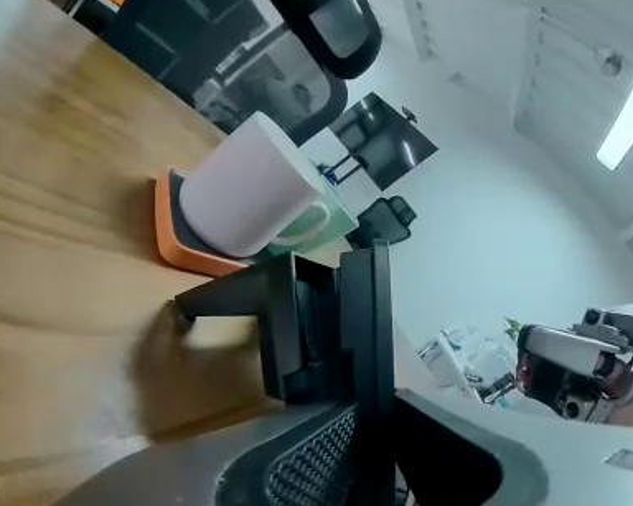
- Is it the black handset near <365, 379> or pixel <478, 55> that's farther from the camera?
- pixel <478, 55>
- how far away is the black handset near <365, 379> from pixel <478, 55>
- around 3250 millimetres
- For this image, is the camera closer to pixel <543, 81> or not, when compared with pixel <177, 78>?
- no
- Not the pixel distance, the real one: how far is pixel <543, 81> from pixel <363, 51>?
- around 2283 millimetres
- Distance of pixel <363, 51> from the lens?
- around 449 millimetres
